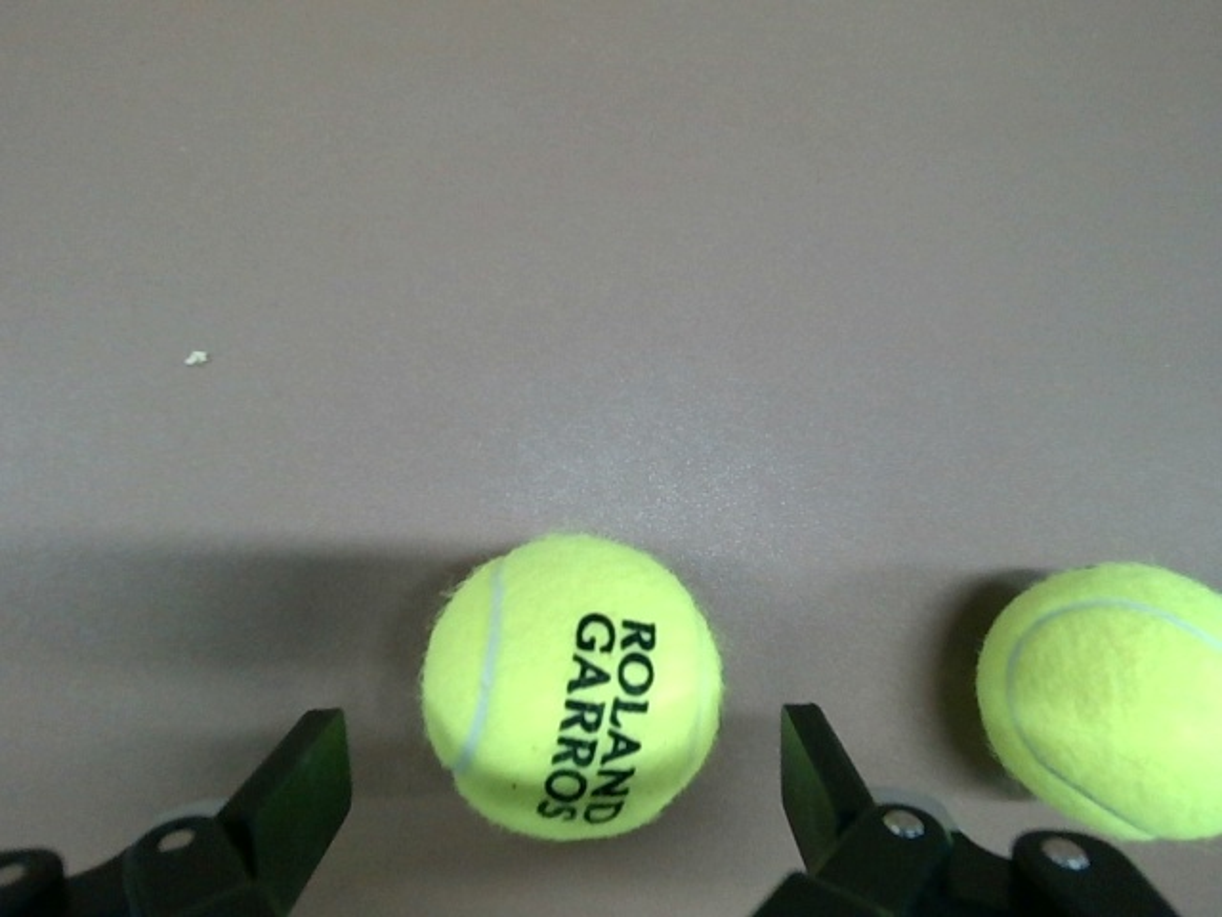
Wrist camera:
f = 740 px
Give your best guess for how wide the tennis ball at 569,682 is. (in mm) -> 66 millimeters
